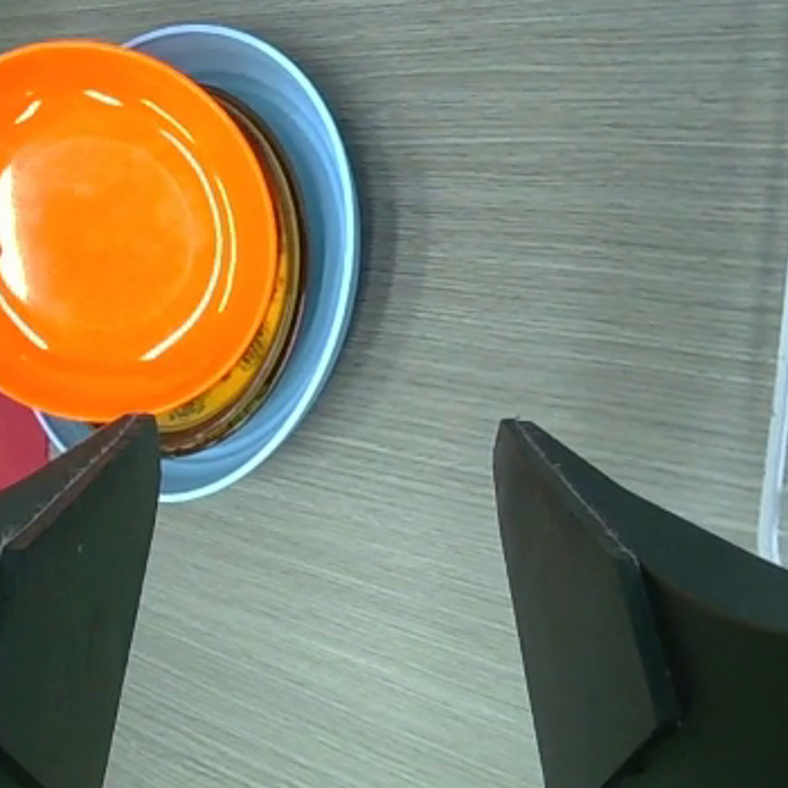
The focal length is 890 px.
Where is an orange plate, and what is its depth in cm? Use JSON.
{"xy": [118, 190], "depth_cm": 34.7}
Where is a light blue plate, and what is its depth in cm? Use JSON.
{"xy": [228, 59], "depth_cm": 36.0}
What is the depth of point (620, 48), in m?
0.295
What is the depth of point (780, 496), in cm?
26.4
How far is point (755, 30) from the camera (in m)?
0.272
